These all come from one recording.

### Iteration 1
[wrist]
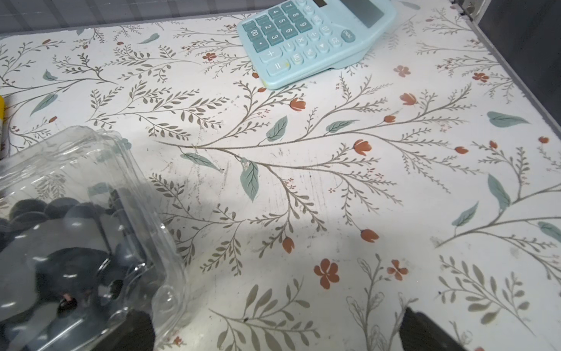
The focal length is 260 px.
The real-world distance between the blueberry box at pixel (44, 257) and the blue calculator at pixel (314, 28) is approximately twenty-eight centimetres.
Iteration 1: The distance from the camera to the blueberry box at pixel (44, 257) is eleven centimetres.

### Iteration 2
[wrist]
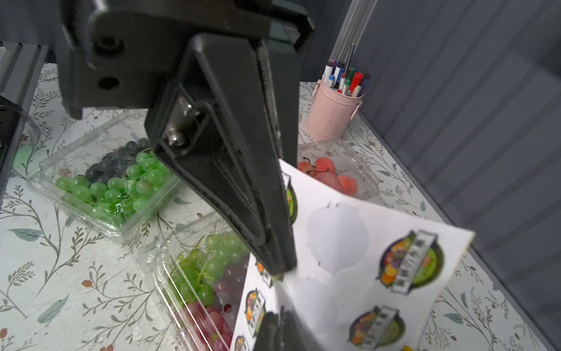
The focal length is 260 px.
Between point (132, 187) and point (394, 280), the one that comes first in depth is point (394, 280).
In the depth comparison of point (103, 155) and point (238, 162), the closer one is point (238, 162).
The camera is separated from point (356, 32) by seventy-six centimetres.

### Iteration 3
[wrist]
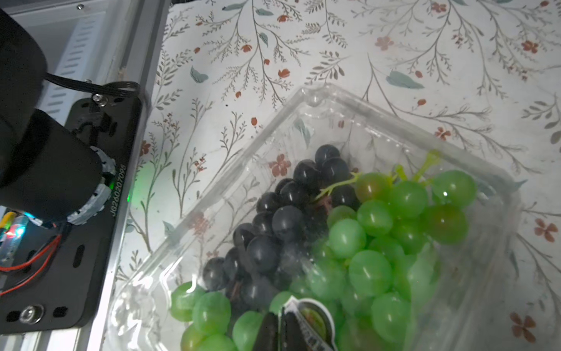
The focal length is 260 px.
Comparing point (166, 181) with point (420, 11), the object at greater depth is point (420, 11).
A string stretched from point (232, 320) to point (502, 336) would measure fifteen centimetres.

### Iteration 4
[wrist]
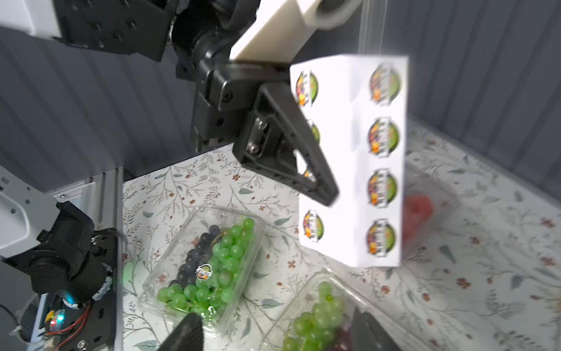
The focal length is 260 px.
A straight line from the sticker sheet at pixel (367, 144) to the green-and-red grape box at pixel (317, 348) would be twenty-four centimetres long.
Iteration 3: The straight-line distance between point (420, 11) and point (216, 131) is twenty-four centimetres.
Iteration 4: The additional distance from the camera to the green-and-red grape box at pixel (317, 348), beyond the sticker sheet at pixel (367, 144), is fourteen centimetres.
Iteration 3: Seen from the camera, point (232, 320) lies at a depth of thirteen centimetres.
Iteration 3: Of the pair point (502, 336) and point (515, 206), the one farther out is point (515, 206).
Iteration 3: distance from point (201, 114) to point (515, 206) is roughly twenty-six centimetres
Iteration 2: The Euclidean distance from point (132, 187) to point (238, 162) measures thirty centimetres.
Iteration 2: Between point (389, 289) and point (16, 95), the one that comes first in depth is point (389, 289).
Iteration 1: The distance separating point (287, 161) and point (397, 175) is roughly nine centimetres.
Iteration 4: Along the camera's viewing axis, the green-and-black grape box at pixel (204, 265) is thirty-eight centimetres out.
